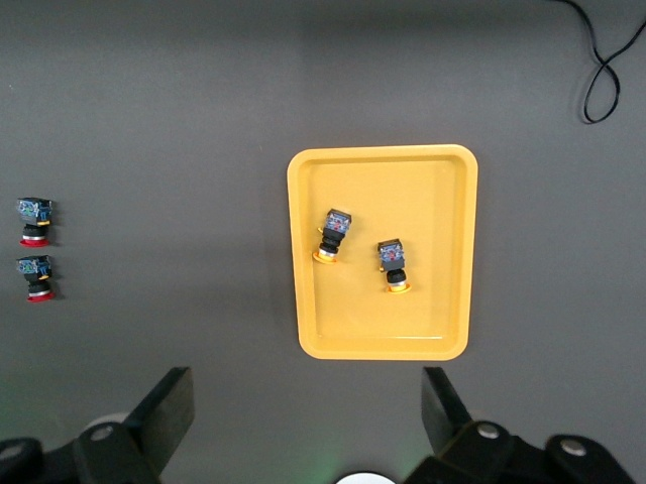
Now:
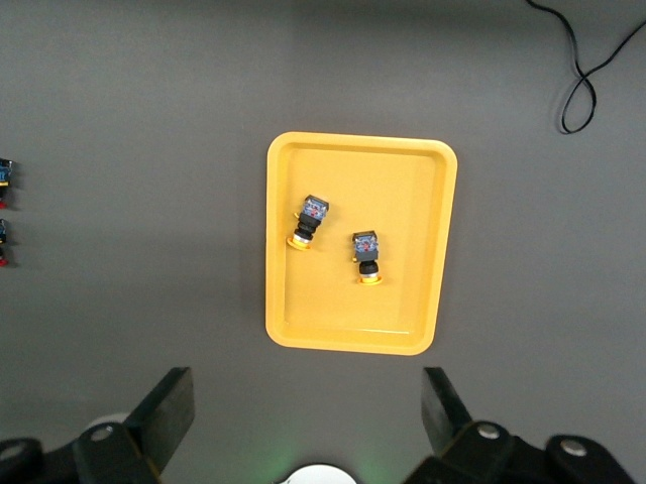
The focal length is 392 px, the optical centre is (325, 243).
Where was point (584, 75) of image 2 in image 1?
[605, 61]
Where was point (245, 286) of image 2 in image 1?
[276, 303]
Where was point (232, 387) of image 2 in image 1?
[271, 401]
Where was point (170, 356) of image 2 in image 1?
[209, 374]
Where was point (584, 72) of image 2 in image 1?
[604, 58]
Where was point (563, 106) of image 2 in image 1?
[585, 95]
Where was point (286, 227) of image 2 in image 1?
[311, 242]
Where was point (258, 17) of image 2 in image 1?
[267, 41]
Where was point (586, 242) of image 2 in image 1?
[622, 233]
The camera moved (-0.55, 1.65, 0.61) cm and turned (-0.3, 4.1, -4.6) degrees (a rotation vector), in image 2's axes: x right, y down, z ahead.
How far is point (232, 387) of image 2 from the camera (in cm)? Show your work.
Match in image 1: (271, 401)
Lens distortion: small
Corrected for the turn = (271, 401) rotated by (0.3, -4.1, 4.6) degrees = (230, 395)
Parallax in y = 395 - 387 = 8 px, too small to triangulate
Estimated depth ≈ 69.0 cm
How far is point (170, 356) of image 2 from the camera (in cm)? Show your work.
Match in image 1: (209, 374)
Lens distortion: small
Corrected for the turn = (209, 374) rotated by (0.3, -4.1, 4.6) degrees = (168, 364)
Parallax in y = 364 - 356 = 8 px, too small to triangulate
Estimated depth ≈ 67.9 cm
